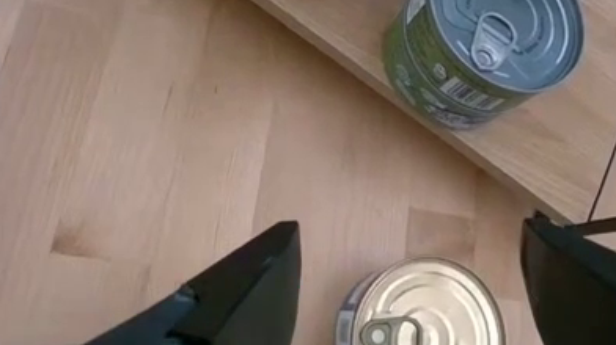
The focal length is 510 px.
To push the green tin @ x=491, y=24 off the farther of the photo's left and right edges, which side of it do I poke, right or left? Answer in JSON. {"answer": "right"}
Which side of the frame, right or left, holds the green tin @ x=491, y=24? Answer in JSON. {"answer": "right"}
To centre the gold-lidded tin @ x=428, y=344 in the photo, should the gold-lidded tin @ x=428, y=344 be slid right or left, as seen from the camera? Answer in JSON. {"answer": "left"}
